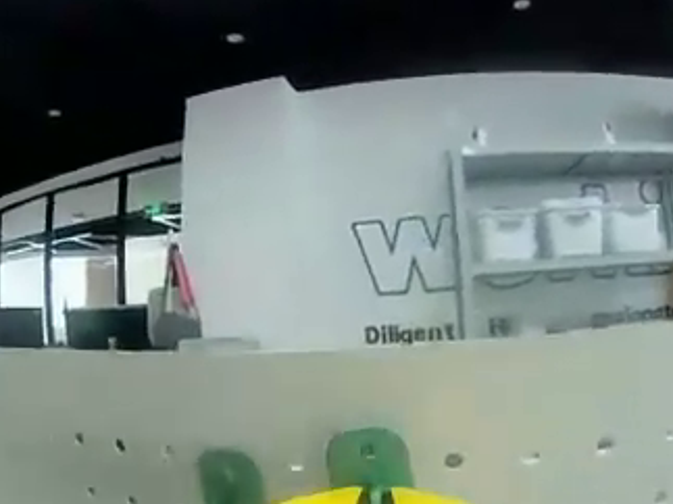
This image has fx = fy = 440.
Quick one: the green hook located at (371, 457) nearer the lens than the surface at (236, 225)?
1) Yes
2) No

1

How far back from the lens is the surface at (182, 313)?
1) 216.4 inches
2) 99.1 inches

2

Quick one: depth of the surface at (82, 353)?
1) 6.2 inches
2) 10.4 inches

1

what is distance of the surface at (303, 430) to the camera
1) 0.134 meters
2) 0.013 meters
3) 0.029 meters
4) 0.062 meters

1

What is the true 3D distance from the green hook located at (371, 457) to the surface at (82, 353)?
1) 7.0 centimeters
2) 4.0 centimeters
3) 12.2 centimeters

3

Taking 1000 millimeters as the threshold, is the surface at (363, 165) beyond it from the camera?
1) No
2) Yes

2

